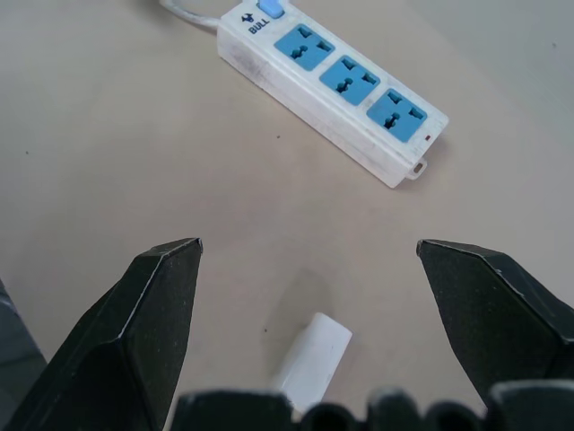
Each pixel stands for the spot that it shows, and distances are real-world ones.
est. distance the point at (151, 35) to the point at (447, 45): 10.5 inches
the charger at pixel (311, 356) distance from viewpoint: 6.9 inches
dist the charger at pixel (311, 356) to the point at (157, 91): 8.2 inches
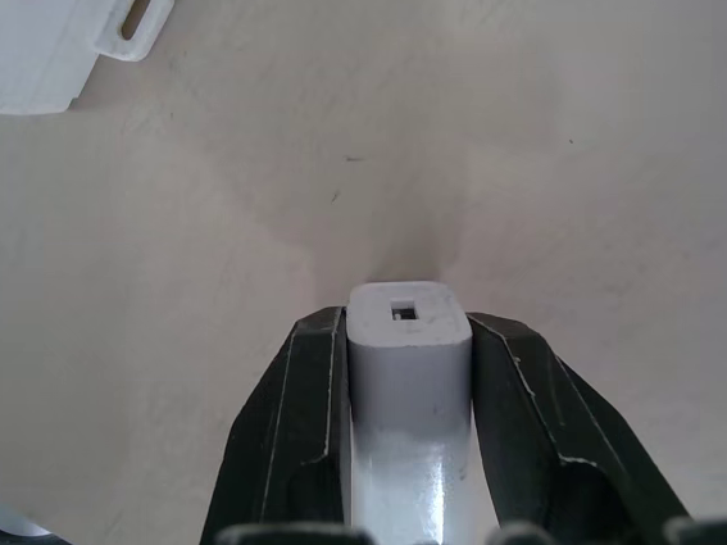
est. distance the white charger at pixel (408, 355) to the point at (390, 78): 2.3 inches
the white charger at pixel (408, 355) distance from viewpoint: 3.2 inches
dist the point at (545, 82) to the point at (551, 422): 2.7 inches
